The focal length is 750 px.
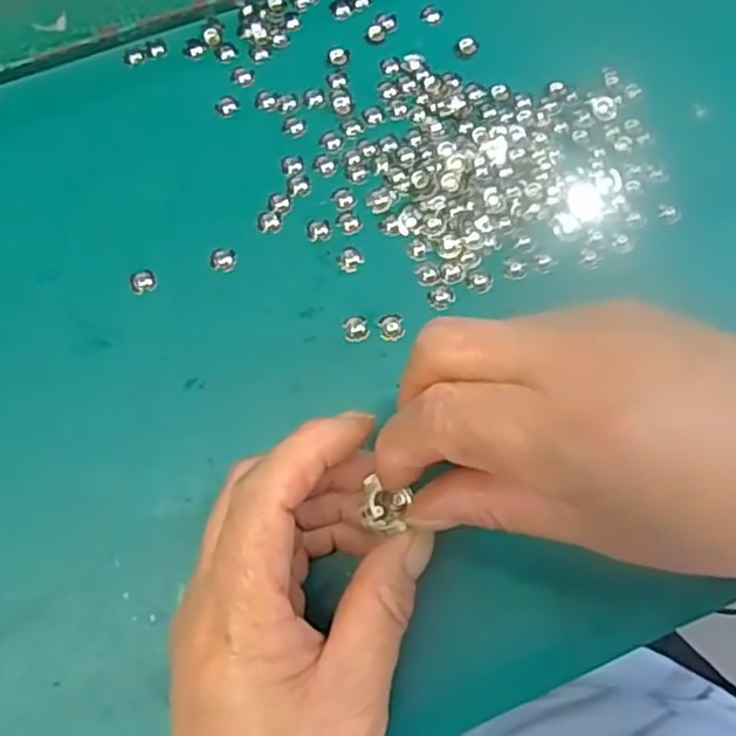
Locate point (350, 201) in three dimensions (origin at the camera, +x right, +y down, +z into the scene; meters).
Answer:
(-0.007, -0.069, 0.306)

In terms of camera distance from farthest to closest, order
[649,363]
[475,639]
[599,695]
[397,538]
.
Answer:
[599,695] → [475,639] → [397,538] → [649,363]

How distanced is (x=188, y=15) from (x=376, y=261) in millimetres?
141

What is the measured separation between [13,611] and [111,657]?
0.126 feet

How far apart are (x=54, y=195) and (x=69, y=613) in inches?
6.44

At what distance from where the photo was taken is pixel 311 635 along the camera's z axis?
212 mm

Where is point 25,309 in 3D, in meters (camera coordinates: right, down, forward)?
(-0.135, -0.023, 0.291)

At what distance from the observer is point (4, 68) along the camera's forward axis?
31.0 cm

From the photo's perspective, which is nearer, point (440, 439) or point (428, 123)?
point (440, 439)

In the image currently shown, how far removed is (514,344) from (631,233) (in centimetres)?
14.4

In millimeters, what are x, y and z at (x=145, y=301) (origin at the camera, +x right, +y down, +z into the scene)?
(-88, -26, 292)

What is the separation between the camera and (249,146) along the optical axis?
1.021 feet

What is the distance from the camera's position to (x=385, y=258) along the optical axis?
30.0 cm

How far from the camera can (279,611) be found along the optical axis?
0.655ft

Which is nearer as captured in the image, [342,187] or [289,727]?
[289,727]

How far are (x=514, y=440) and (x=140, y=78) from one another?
240mm

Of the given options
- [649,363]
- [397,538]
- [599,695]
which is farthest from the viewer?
[599,695]

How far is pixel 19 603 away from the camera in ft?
0.864

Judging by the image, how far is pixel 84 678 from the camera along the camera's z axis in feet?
0.844

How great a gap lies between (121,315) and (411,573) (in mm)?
151

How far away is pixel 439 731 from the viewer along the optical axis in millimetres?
266

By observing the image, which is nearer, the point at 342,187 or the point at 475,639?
the point at 475,639

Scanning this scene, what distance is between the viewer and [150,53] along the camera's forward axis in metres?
0.321
